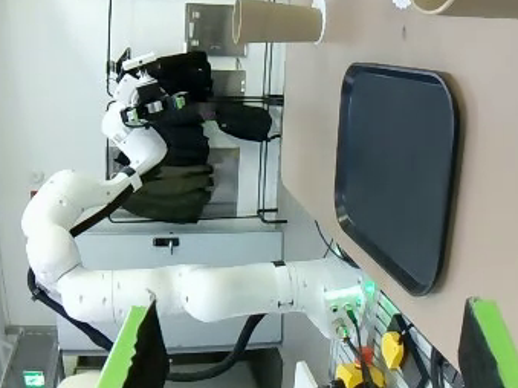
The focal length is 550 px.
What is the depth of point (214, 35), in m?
4.265
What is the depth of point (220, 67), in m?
4.350
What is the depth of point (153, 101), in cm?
119.7
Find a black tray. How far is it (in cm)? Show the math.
Position in the image: (398, 112)
Endpoints: (388, 272), (404, 69)
Size in the image = sqrt((404 - 388)^2 + (272 - 69)^2) = 204 px
True size ≈ 26.6 cm
Depth = focal length * true size / size in the image = 550 * 26.6 / 204 = 71.7 cm
